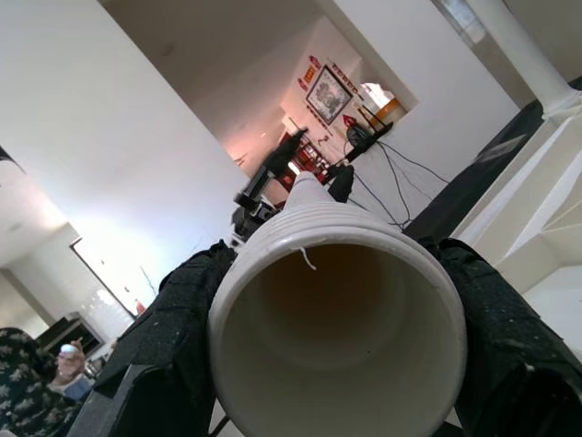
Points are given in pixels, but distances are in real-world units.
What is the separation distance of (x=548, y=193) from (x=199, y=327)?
0.445m

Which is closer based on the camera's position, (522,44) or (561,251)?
(561,251)

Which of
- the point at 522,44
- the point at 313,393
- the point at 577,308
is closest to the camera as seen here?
the point at 313,393

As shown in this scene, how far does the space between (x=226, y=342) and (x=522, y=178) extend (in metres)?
0.481

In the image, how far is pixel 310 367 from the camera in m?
0.096

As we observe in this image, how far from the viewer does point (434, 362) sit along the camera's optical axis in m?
0.073

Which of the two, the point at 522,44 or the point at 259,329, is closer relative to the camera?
the point at 259,329

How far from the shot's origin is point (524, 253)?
1.027 feet

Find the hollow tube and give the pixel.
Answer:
(338, 320)

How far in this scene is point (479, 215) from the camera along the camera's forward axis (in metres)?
0.438

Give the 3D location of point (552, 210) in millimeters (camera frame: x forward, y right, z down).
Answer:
(359, 255, -8)

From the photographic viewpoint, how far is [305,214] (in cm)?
7.3

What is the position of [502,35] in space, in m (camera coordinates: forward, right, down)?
(0.505, 0.291, -0.252)

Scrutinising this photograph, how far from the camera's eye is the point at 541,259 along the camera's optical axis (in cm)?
29.9

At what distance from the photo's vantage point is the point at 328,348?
0.101m

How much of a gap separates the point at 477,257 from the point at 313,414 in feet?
0.158

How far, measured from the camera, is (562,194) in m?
0.369
